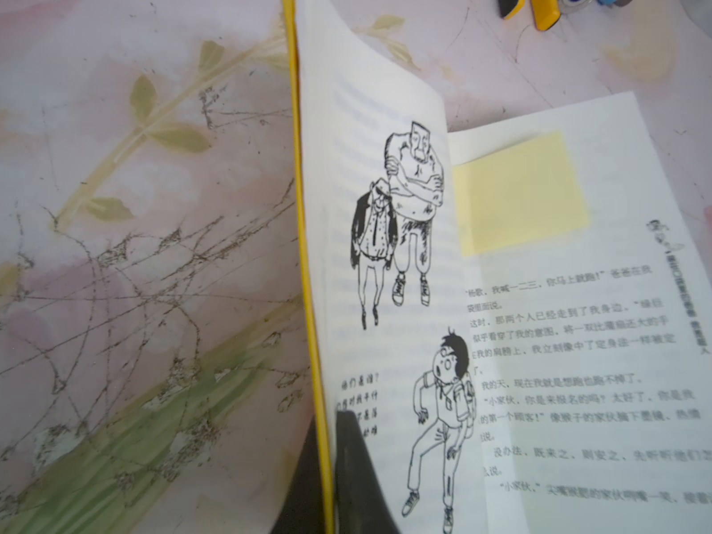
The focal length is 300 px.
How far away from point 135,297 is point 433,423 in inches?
5.81

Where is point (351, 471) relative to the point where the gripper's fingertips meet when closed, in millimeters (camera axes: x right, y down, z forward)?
(6, -4, -25)

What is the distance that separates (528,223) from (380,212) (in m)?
0.10

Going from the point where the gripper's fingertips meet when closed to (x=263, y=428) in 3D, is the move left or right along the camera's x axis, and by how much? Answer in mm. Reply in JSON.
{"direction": "left", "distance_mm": 39}

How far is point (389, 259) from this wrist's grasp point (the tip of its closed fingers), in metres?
0.07

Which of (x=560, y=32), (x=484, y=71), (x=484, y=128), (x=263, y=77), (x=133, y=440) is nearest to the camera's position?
(x=133, y=440)

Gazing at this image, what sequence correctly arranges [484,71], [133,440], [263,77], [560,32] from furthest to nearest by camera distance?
[560,32]
[484,71]
[263,77]
[133,440]

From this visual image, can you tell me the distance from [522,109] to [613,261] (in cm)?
13.5

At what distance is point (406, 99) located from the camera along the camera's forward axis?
0.499ft

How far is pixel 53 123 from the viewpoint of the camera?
134 mm

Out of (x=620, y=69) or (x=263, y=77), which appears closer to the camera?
(x=263, y=77)

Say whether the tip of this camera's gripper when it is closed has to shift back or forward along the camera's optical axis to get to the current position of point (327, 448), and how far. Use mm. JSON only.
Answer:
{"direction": "back", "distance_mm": 17}

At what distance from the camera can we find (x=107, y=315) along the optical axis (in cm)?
13.1

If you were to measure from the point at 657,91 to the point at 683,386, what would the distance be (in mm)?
297

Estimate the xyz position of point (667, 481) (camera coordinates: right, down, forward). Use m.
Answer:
(0.136, 0.088, 0.144)

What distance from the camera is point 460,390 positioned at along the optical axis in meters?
0.15

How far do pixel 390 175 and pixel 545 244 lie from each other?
101 millimetres

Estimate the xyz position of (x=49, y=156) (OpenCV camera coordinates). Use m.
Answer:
(-0.148, -0.050, 0.132)

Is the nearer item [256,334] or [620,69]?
[256,334]

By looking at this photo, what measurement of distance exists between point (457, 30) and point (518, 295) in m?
0.19

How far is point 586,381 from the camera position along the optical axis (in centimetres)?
16.0

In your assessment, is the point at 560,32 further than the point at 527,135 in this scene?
Yes

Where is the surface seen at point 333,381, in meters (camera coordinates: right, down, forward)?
(-0.008, 0.034, 0.097)

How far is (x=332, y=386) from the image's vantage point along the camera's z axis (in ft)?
0.31

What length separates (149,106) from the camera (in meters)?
0.15

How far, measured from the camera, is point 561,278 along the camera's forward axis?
17.1cm

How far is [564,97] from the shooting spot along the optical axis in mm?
261
